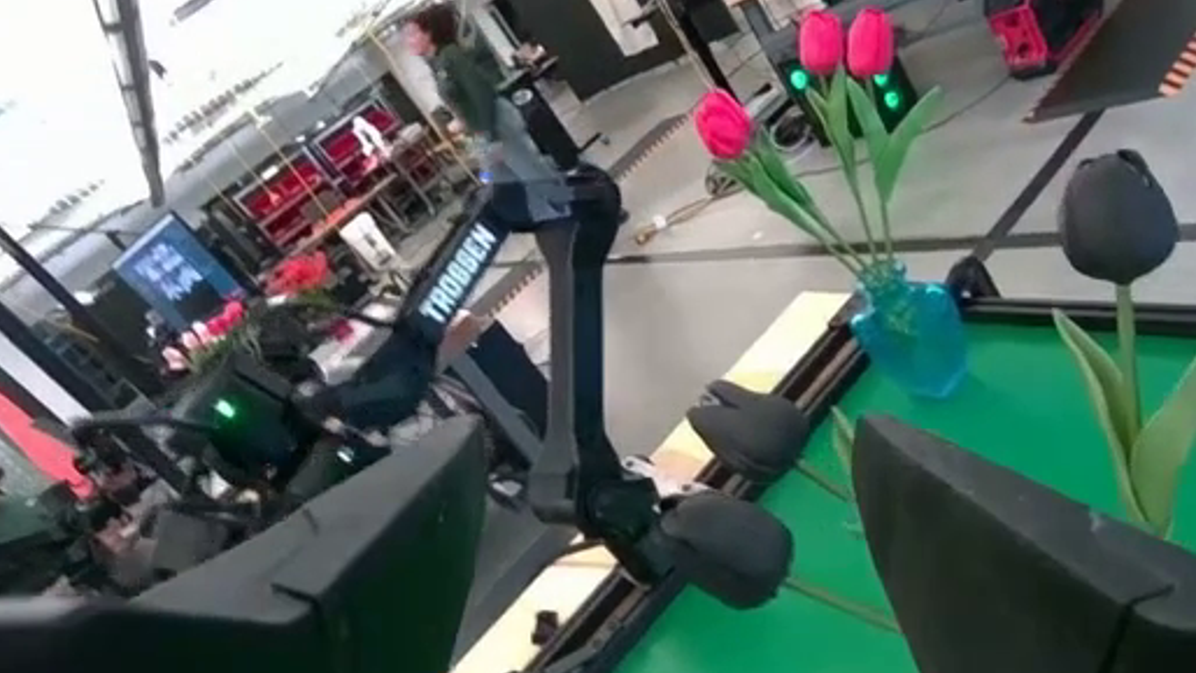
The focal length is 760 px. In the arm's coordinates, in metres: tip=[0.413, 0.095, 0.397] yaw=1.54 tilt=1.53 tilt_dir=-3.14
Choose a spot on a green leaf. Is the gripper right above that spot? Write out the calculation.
Green leaf: at (1166, 441)
Spot straight below the gripper: below the picture
Error right in the picture: about 0.095 m
Error up in the picture: about 0.128 m
Picture right, in the arm's axes = (cos(yaw), sin(yaw)) = (cos(1.54), sin(1.54)) = (0.031, 1.000)
Picture up, in the arm's axes = (-sin(yaw), cos(yaw)) = (-1.000, 0.031)
Move = error right * picture right + error up * picture up = 0.095 * (0.031, 1.000) + 0.128 * (-1.000, 0.031) = (-0.125, 0.099) m
Target = tip + move = (0.413, 0.095) + (-0.125, 0.099) = (0.288, 0.194) m
Distance to move = sqrt((-0.125)^2 + 0.099^2) = 0.159 m
Lined up (within 0.02 m)? 0.159 >= 0.02, so no
